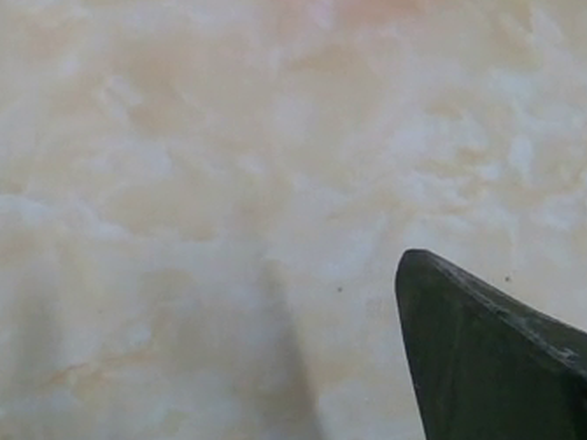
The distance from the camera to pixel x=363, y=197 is 235 millimeters.
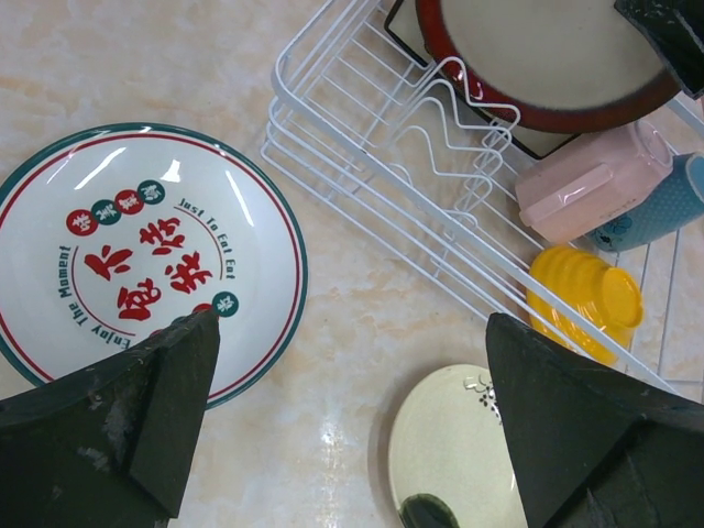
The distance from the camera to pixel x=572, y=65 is 353 millimeters.
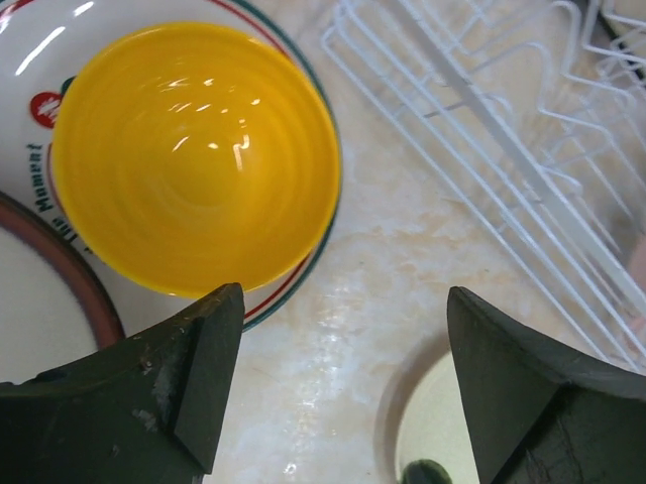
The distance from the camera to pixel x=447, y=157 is 311 millimeters.
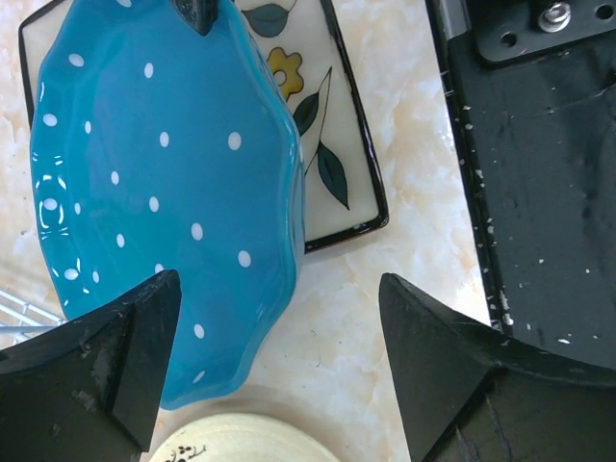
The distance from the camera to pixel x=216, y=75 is 157 millimeters.
